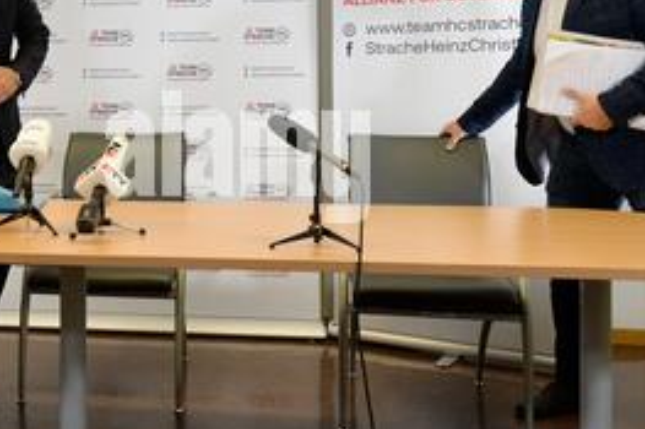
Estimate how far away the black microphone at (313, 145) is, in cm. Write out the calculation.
Edges: (268, 119), (351, 171)
Real size across the line of sight: about 21.5 cm
Size in pixels = sqrt((351 - 268)^2 + (171 - 119)^2) = 98 px
Focal length: about 830 px
Distance from the camera = focal length * real size / size in pixels = 830 * 21.5 / 98 = 182.1 cm
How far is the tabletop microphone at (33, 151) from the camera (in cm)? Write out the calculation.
Edges: (49, 121), (15, 192)
Real size across the line of sight: about 18.5 cm
Size in pixels = sqrt((49 - 15)^2 + (192 - 121)^2) = 79 px
Distance from the camera = focal length * real size / size in pixels = 830 * 18.5 / 79 = 194.4 cm
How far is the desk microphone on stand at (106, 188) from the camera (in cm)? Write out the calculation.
Edges: (109, 138), (112, 228)
Real size across the line of sight: about 20.8 cm
Size in pixels = sqrt((112 - 109)^2 + (228 - 138)^2) = 90 px
Distance from the camera = focal length * real size / size in pixels = 830 * 20.8 / 90 = 191.8 cm
